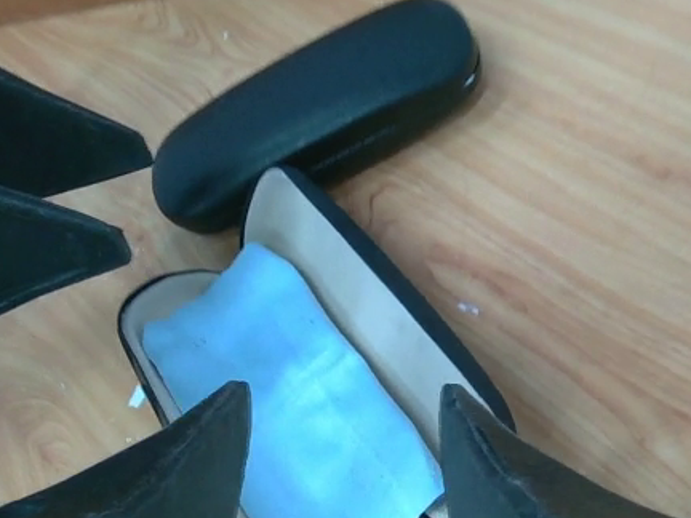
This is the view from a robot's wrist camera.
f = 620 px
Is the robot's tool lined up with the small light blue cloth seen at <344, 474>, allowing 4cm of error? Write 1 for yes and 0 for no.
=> 0
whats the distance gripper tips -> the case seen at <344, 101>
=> 15.7cm.
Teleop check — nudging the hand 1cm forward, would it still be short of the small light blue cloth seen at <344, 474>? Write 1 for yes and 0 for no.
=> 1
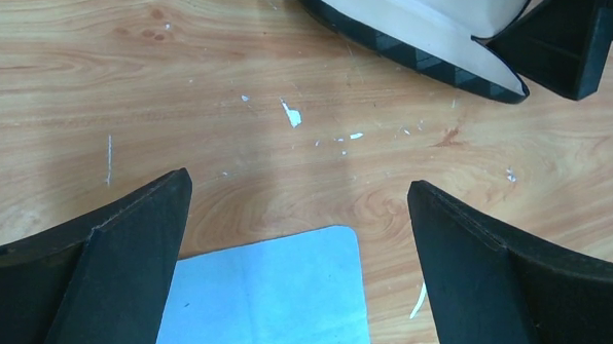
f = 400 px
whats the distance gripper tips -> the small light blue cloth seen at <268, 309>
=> 9.1cm.
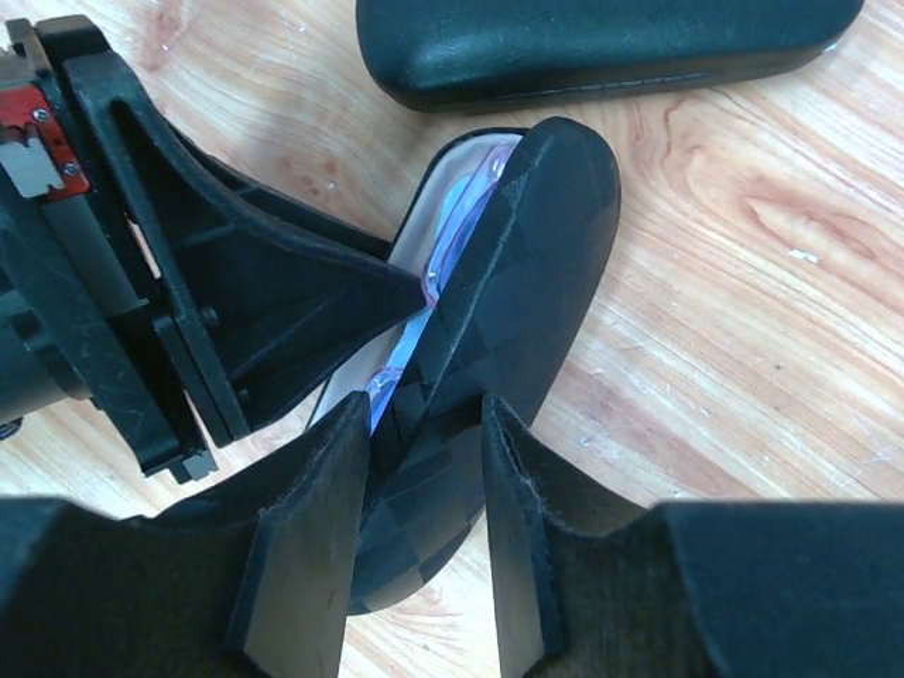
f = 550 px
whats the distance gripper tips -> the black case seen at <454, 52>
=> 11.5cm.
